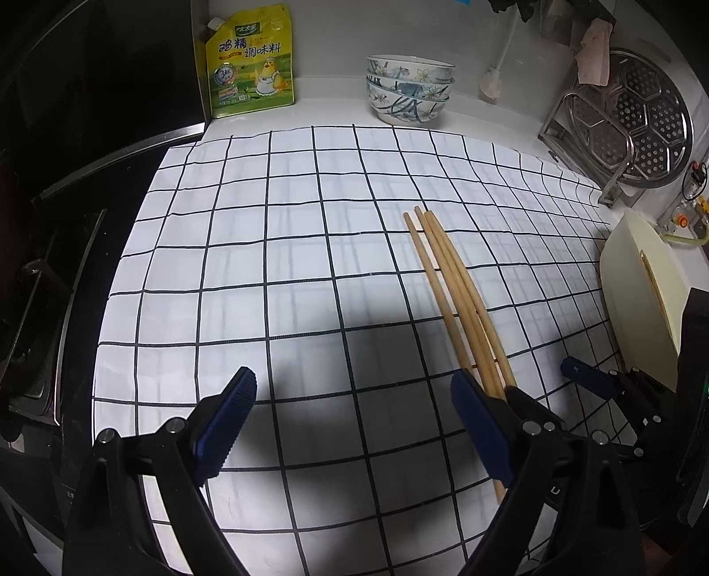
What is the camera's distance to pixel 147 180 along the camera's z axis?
0.739 ft

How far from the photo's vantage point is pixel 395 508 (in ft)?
0.387

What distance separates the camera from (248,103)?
0.969 feet

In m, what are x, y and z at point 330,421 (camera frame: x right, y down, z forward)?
(-0.013, 0.070, 0.141)

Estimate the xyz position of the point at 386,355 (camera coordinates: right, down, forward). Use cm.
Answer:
(2.0, 3.6, 16.4)

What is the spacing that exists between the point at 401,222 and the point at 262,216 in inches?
4.55

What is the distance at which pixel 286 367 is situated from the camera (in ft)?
0.500

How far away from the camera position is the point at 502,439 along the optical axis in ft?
0.216

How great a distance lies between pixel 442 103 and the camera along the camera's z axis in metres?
0.269

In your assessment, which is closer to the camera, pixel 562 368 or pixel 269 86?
pixel 562 368

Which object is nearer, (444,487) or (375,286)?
(444,487)

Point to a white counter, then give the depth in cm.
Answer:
(328, 109), 32.8 cm

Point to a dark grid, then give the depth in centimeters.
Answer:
(275,248), 19.2 centimeters

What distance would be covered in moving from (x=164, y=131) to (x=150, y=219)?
202 millimetres

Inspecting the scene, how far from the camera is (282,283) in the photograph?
0.588ft

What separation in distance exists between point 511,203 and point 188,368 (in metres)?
0.347

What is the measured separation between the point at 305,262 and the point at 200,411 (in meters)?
0.131

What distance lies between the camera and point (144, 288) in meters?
0.155

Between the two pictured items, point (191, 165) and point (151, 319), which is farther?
point (191, 165)
